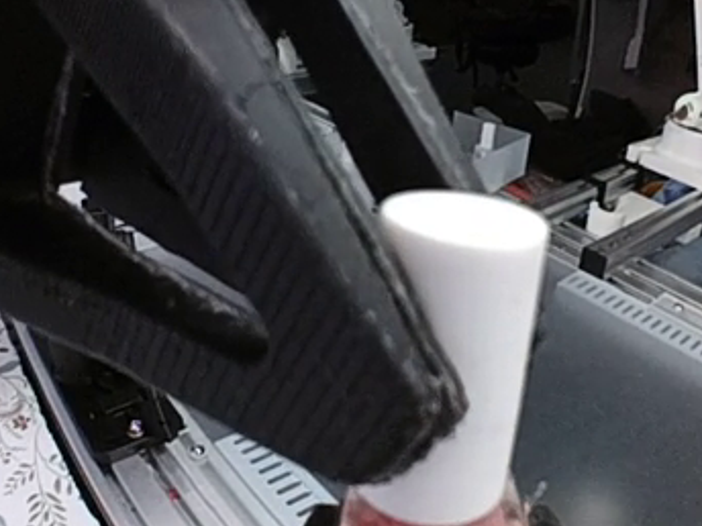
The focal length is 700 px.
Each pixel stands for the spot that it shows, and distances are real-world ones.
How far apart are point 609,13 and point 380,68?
1576mm

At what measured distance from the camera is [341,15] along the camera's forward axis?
7.7 centimetres

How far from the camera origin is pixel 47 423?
481 millimetres

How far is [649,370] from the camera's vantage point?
1.781ft

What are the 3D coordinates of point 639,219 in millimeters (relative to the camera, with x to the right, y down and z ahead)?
(338, -47, 767)

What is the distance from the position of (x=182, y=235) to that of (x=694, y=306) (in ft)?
2.105

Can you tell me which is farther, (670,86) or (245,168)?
(670,86)

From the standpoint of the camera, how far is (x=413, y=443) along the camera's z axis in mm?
63

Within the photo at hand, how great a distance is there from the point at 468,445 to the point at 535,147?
1.314 meters

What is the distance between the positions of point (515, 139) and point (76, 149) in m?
0.809

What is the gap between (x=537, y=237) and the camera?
0.203ft

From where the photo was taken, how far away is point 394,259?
0.206 ft

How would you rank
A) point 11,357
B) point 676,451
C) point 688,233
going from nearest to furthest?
point 676,451 < point 11,357 < point 688,233

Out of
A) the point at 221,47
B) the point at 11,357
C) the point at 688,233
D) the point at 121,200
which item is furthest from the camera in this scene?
the point at 688,233

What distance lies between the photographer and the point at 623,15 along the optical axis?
1.397 metres

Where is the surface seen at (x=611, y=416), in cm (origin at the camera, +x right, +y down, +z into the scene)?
(19.4, 12.1, 49.5)

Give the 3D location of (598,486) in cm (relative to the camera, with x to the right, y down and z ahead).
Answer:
(16.3, 15.5, 43.5)

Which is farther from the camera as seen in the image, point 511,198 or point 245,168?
point 511,198

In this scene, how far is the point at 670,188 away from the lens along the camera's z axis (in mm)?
843

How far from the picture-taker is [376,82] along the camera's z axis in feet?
0.251

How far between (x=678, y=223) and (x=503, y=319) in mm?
786

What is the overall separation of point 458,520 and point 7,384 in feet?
1.714

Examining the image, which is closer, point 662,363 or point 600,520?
point 600,520
